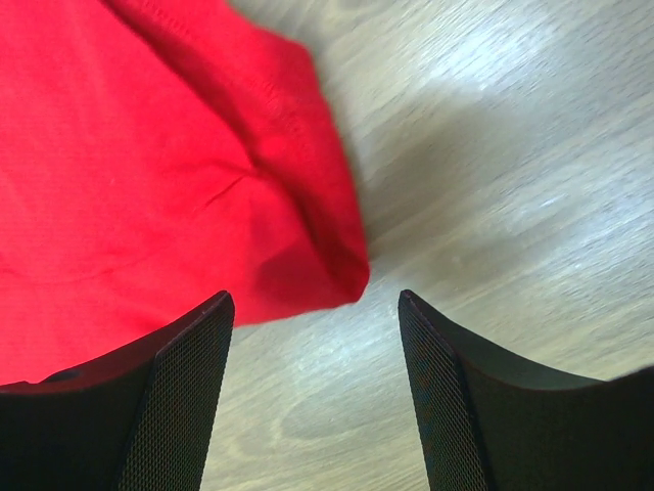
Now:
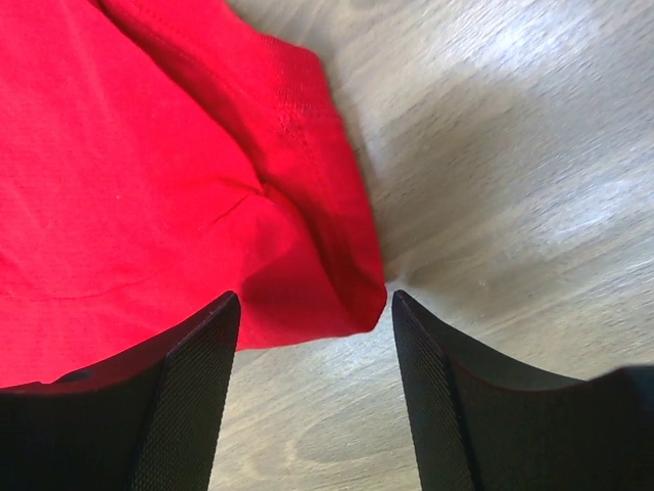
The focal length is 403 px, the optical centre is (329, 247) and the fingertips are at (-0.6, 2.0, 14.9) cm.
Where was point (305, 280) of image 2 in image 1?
[296, 257]
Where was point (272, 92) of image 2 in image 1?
[266, 81]
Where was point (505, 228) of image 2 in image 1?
[476, 208]
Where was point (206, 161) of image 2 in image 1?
[201, 145]
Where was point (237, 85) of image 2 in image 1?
[233, 75]
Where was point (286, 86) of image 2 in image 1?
[279, 76]
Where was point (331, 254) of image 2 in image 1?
[319, 233]
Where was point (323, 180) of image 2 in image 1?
[312, 164]
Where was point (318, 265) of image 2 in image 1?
[307, 243]
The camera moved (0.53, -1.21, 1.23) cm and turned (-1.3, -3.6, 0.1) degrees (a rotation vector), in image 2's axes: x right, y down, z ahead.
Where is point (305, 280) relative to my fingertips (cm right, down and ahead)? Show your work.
Match in image 1: (296, 257)
Lens distortion: small
Corrected for the turn = (296, 257) rotated by (1.3, 3.6, -0.1) degrees = (321, 248)
Shift in y = 248 − 280 = -32 px
Pixels from centre = 248 − 247 = 1 px
Depth = (focal length × move down − pixels from centre × move ahead) ÷ shift = (403 × (-1.21) − 1 × 1.23) ÷ (-32) = (-487.63 − 1.23) ÷ (-32) = -488.86 ÷ (-32) = 15.3 cm
Right of the camera = (x − centre x) × depth ÷ focal length = (305 − 329) × 15.3 ÷ 403 = -0.9 cm
Down from the camera = (y − centre y) × depth ÷ focal length = (280 − 247) × 15.3 ÷ 403 = 1.3 cm
Offset = (right, down, depth) − fingertips = (-0.9, 1.3, 15.3) − (-0.6, 2.0, 14.9) = (-0.3, -0.7, 0.4) cm
Between the fingers? maybe
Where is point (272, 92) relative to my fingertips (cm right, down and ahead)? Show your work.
Match in image 1: (266, 81)
Lens distortion: small
Corrected for the turn = (266, 81) rotated by (1.3, 3.6, -0.1) degrees = (291, 72)
Shift in y = 72 − 92 = -20 px
Pixels from centre = 72 − 247 = -175 px
Depth = (focal length × move down − pixels from centre × move ahead) ÷ shift = (403 × (-1.21) − (-175) × 1.23) ÷ (-20) = (-487.63 − (-215.25)) ÷ (-20) = -272.38 ÷ (-20) = 13.6 cm
Right of the camera = (x − centre x) × depth ÷ focal length = (272 − 329) × 13.6 ÷ 403 = -1.9 cm
Down from the camera = (y − centre y) × depth ÷ focal length = (92 − 247) × 13.6 ÷ 403 = -5.2 cm
Offset = (right, down, depth) − fingertips = (-1.9, -5.2, 13.6) − (-0.6, 2.0, 14.9) = (-1.3, -7.2, -1.3) cm
Between the fingers? no
